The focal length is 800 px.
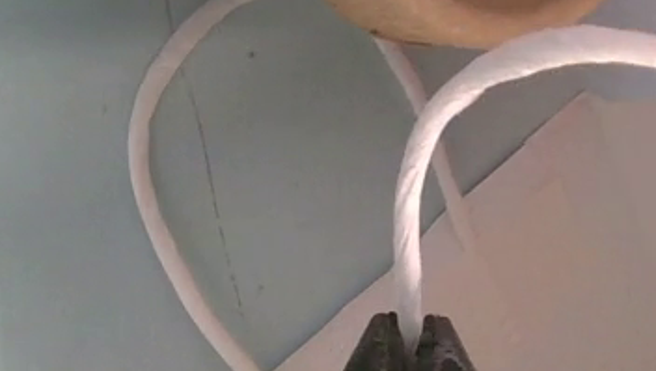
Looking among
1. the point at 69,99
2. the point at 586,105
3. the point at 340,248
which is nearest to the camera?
the point at 69,99

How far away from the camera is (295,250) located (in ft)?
0.730

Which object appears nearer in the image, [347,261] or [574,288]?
[574,288]

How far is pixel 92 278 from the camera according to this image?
202mm

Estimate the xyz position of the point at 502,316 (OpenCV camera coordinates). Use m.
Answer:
(0.048, 0.036, 0.213)

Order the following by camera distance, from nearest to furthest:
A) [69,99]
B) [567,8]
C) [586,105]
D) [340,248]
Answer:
[567,8], [69,99], [340,248], [586,105]

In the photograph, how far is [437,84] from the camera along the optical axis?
0.232 metres

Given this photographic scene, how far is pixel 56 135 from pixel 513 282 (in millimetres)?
123

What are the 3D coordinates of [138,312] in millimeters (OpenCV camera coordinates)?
(-47, 32, 208)

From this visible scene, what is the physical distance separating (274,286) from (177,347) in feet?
0.099

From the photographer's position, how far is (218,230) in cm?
21.3

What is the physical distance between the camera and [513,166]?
24.4 centimetres

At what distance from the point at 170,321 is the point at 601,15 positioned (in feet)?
0.532

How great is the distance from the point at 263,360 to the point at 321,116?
69 mm

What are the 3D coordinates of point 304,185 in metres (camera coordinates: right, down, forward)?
(-0.006, 0.000, 0.221)

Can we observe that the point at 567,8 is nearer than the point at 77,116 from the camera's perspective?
Yes

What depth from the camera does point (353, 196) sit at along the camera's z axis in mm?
227

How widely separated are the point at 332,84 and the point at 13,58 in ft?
0.253

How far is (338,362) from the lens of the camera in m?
0.233

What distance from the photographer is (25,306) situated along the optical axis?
19.6 centimetres

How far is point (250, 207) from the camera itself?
0.707ft

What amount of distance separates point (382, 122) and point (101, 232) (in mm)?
80

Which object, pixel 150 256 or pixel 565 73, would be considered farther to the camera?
pixel 565 73
